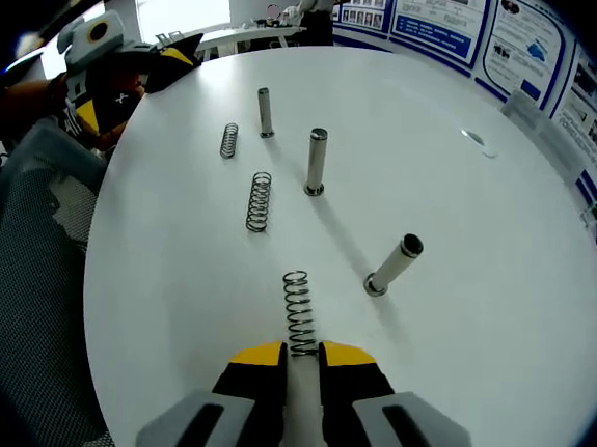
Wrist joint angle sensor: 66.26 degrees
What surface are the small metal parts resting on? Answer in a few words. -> A white tabletop
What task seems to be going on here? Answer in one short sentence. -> The gripper seems to be picking up a coil, perhaps to fit it onto one of the metal pins.
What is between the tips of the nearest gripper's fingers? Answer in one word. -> Spring
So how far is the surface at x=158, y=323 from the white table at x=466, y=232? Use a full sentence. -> In the real scene, the surface at x=158, y=323 and the white table at x=466, y=232 are separated by 26.8 cm, point to point.
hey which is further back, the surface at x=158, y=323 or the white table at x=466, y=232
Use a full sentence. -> Of the surface at x=158, y=323 and the white table at x=466, y=232, the more distant from the viewpoint is the white table at x=466, y=232.
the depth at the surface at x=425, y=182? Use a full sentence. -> The depth of the surface at x=425, y=182 is 19.8 cm.
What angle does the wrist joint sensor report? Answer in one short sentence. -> The wrist joint sensor reports 66.26 degrees.
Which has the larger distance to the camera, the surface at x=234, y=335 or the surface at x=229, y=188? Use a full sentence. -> Between the surface at x=234, y=335 and the surface at x=229, y=188, the more distant from the lens is the surface at x=229, y=188.
